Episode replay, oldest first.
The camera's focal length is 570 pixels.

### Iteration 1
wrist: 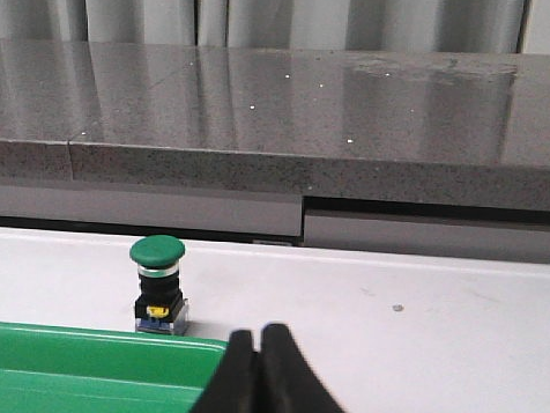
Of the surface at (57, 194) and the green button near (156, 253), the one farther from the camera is the surface at (57, 194).
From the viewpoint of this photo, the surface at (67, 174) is 54.4 cm away.
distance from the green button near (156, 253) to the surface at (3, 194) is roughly 27.6 cm
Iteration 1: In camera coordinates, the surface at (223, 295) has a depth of 47.9 cm.
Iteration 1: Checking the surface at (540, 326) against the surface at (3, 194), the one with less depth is the surface at (540, 326).

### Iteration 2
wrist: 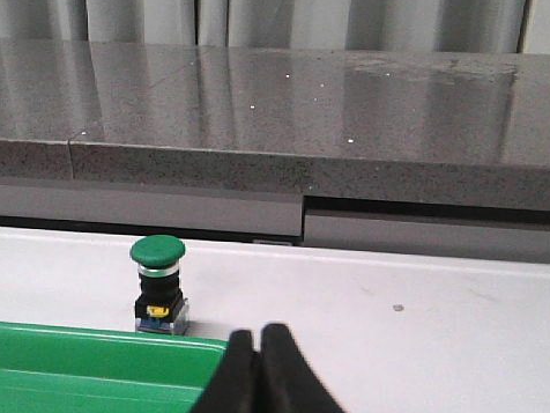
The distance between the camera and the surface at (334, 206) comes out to 55.2 cm.

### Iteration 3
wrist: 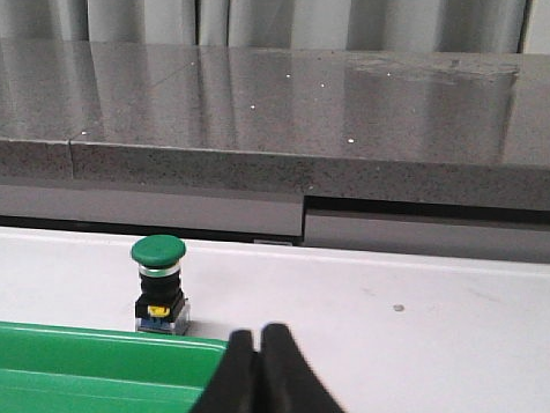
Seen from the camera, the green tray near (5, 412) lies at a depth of 34.9 cm.
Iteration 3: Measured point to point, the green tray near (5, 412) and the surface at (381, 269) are 32.6 cm apart.
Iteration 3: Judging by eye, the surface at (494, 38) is 98.7 cm from the camera.
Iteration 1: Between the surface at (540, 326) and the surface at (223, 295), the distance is 25.1 cm.
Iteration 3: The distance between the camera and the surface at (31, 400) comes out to 35.9 cm.
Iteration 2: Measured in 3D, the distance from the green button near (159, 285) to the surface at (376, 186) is 22.5 cm.
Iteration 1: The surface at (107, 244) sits 55.7 cm from the camera.
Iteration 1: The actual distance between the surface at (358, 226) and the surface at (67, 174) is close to 28.5 cm.
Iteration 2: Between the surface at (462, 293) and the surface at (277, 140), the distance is 21.7 cm.
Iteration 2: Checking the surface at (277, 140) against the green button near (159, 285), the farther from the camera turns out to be the surface at (277, 140).
